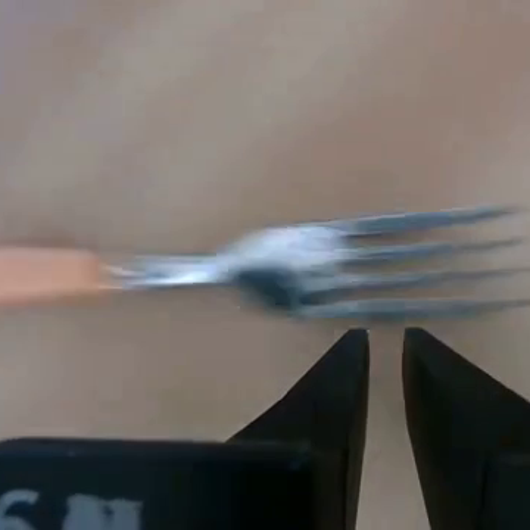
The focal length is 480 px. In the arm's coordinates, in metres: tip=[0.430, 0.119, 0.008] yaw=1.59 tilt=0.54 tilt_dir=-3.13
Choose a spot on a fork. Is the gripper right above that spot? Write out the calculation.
Fork: pixel (305, 267)
Where the gripper would land: (378, 353)
Gap right in the image ≈ -0.019 m
Gap up in the image ≈ 0.021 m
Image right, in the arm's axes = (cos(yaw), sin(yaw)) = (cos(1.59), sin(1.59)) = (-0.019, 1.000)
Image up, in the arm's axes = (-sin(yaw), cos(yaw)) = (-1.000, -0.019)
Move = gap right * image right + gap up * image up = -0.019 * (-0.019, 1.000) + 0.021 * (-1.000, -0.019) = (-0.021, -0.019) m
Target = tip + move = (0.430, 0.119) + (-0.021, -0.019) = (0.409, 0.100) m
Distance to move = sqrt((-0.021)^2 + (-0.019)^2) = 0.028 m
Lined up (within 0.02 m)? 0.028 >= 0.02, so no
